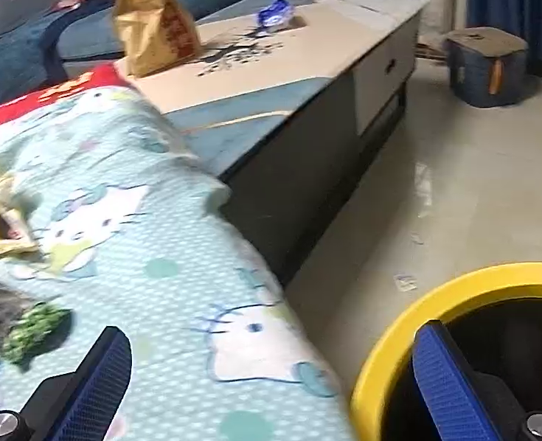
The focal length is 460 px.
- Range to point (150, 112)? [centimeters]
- 51.0 centimeters
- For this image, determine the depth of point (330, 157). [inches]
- 40.4 inches
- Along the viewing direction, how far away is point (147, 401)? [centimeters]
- 20.5 centimeters
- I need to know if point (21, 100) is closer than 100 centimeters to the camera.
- yes
